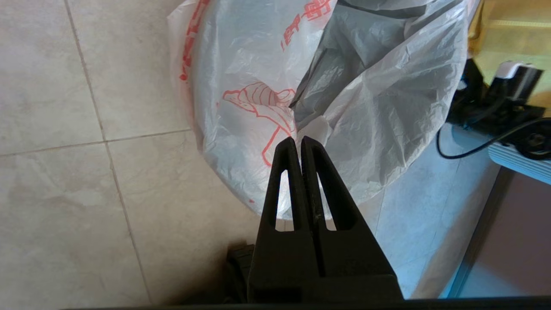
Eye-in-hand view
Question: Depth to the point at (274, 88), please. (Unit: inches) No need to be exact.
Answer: About 10 inches.

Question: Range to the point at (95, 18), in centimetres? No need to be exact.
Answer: About 36 centimetres.

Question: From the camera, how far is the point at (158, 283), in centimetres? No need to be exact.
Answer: About 56 centimetres.

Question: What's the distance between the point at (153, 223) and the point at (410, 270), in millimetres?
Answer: About 943 millimetres.

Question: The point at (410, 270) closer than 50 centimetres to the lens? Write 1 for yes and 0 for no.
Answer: 0

